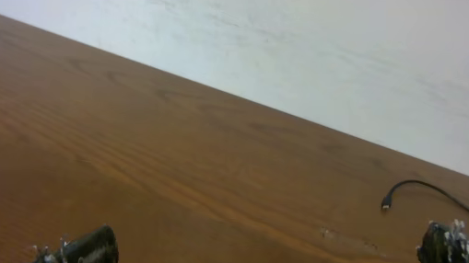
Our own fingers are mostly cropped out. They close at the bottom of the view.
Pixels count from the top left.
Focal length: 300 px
Does the TCP fall short of the wooden side board near <234, 190> after 6 in along its heading?

Yes.

The gripper must shift which way to line up with the wooden side board near <234, 190>, left or right?

Left.

